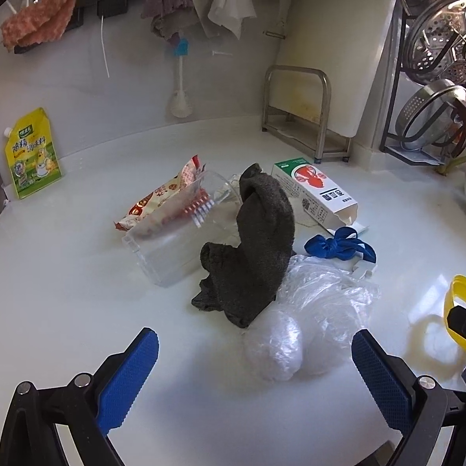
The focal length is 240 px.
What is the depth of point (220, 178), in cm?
20.5
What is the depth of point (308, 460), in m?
0.109
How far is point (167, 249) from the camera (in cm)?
18.1
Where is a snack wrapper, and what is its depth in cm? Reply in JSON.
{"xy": [188, 174], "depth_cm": 24.0}
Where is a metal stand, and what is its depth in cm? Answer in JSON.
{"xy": [309, 135], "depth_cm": 43.5}
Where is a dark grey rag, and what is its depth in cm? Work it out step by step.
Position in the image: (245, 277)
Opposite edges: (221, 310), (278, 184)
Apparent span = sqrt((278 - 221)**2 + (310 - 184)**2) = 138 px
Physical span ~ 10.0 cm
Distance from the camera = focal length * physical span / apparent span = 240 * 10.0 / 138 = 17.4 cm
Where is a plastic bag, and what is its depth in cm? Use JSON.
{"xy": [321, 305], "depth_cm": 14.1}
